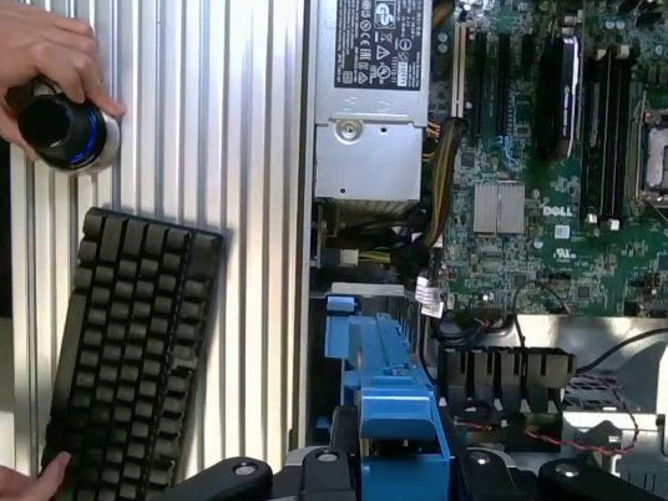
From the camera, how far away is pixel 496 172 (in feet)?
1.43

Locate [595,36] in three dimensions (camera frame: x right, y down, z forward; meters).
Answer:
(0.231, -0.189, 0.429)

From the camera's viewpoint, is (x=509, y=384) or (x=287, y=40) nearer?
(x=509, y=384)

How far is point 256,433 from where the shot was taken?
1.556 ft

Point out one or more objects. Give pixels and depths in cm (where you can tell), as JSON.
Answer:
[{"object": "carrier", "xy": [395, 449], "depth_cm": 11.3}, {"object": "keyboard", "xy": [130, 365], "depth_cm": 43.8}, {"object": "table", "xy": [256, 117], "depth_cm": 47.0}, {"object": "motherboard", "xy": [580, 155]}, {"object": "power supply", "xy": [374, 91], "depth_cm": 29.1}, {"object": "round knob", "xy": [66, 128], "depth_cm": 41.3}]

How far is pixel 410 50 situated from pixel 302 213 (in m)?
0.12

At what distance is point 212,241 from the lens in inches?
17.33

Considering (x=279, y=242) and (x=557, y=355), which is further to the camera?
(x=279, y=242)

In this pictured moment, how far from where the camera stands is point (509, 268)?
17.14 inches

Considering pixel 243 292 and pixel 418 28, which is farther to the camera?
pixel 243 292

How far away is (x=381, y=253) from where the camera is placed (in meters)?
0.37

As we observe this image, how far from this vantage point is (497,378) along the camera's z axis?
0.36 meters

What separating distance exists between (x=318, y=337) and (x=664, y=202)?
0.33 metres

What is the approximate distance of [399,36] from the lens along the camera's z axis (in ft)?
0.95

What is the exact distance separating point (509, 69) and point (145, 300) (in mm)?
383

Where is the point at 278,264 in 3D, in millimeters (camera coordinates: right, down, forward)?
(-52, 14, 470)

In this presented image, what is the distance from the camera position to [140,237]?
1.437 ft

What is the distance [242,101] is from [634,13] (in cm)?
36.1
